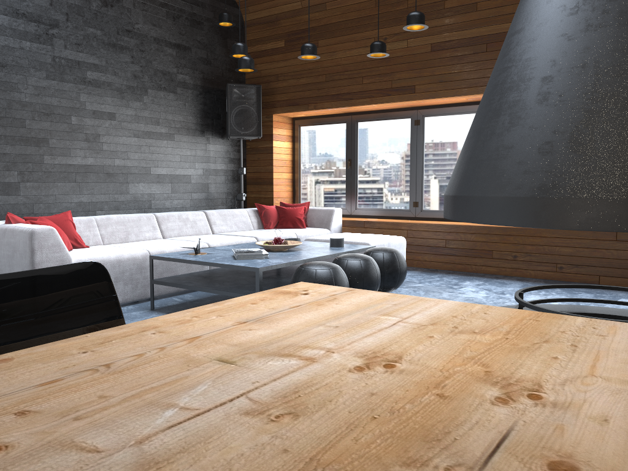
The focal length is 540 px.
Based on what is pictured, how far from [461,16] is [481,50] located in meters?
0.46

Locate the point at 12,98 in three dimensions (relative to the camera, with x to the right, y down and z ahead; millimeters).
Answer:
(-2866, -1292, 5170)

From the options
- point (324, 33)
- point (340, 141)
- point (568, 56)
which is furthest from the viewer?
point (340, 141)

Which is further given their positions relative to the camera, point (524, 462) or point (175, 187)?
point (175, 187)

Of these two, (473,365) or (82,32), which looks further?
(82,32)

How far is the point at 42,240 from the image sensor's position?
12.4 feet

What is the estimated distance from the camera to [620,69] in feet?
4.92

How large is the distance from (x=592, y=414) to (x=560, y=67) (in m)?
1.30

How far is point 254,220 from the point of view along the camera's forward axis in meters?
6.64

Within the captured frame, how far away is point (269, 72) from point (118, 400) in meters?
7.33

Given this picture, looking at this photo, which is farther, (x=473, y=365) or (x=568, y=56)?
(x=568, y=56)

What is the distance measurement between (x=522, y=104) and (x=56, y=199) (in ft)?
16.7

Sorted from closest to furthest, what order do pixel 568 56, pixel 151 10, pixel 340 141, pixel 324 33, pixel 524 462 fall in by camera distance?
1. pixel 524 462
2. pixel 568 56
3. pixel 151 10
4. pixel 324 33
5. pixel 340 141

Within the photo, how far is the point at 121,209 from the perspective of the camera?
622 centimetres

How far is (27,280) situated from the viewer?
0.97 m

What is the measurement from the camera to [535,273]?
5.71 metres

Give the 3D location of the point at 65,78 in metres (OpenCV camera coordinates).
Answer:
(-2.55, -1.60, 5.60)

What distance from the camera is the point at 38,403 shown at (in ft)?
2.03

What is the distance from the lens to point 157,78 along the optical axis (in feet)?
21.5

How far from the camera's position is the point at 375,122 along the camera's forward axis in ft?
23.6

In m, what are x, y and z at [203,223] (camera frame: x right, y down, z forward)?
(-1.21, -0.12, 5.97)

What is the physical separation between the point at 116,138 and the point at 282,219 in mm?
2133

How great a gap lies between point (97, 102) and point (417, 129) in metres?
3.77
